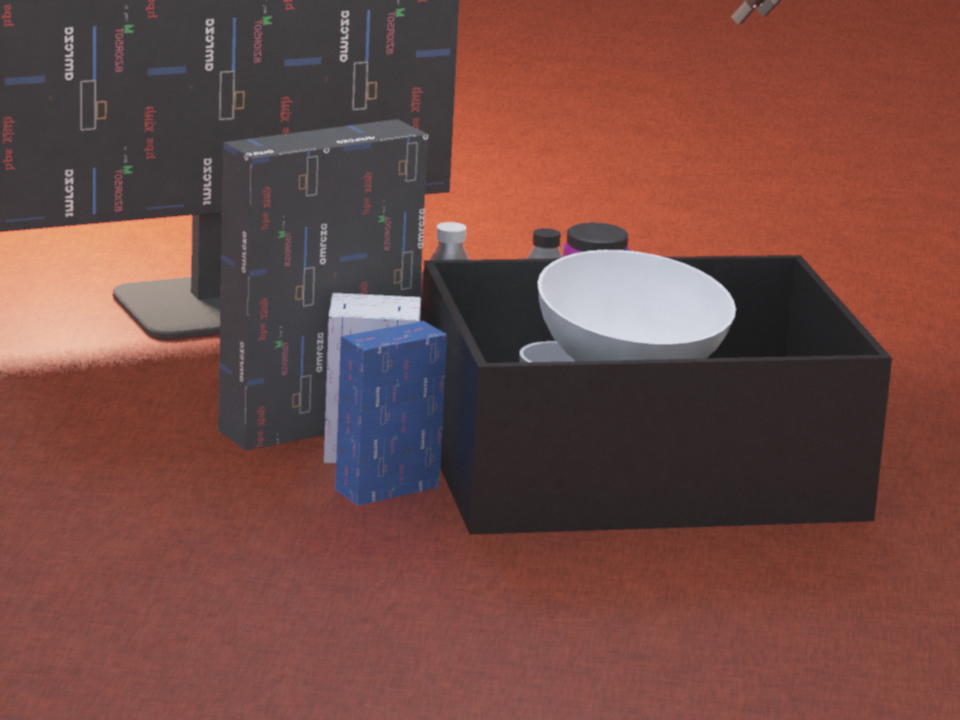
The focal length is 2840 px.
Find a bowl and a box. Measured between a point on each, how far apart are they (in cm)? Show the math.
Bowl: pixel (633, 307), depth ≈ 288.6 cm
Box: pixel (390, 412), depth ≈ 271.4 cm
Difference across the image ≈ 26.3 cm
Depth difference = 288.6 - 271.4 = 17.2 cm
Total distance = √(difference across the image² + depth difference²) = √(26.3² + 17.2²) = 31.4 cm
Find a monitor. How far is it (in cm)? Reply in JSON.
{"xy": [189, 89], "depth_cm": 311.2}
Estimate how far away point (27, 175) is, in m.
3.068
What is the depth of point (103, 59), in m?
3.058
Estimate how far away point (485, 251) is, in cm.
345.7
